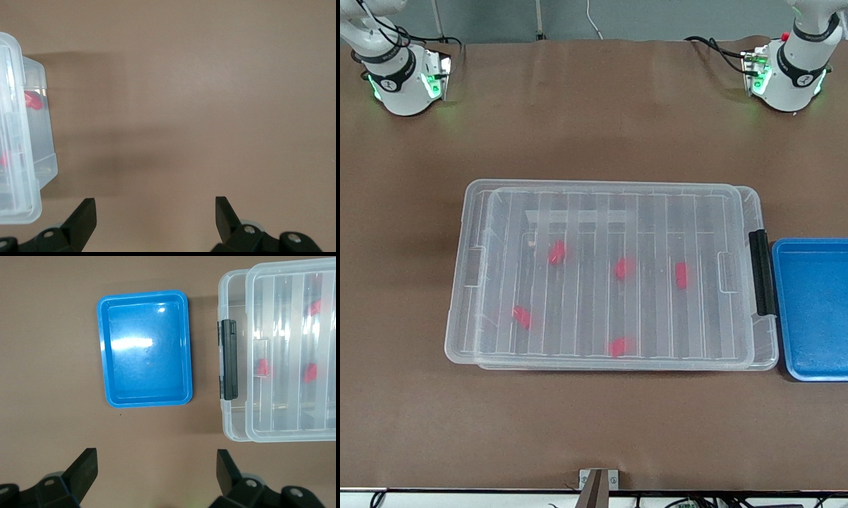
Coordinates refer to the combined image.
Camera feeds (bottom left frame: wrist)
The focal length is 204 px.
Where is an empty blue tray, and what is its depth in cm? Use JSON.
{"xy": [144, 350], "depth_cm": 62.3}
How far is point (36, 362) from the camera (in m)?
0.641
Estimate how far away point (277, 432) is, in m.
0.478
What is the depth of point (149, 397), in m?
0.643
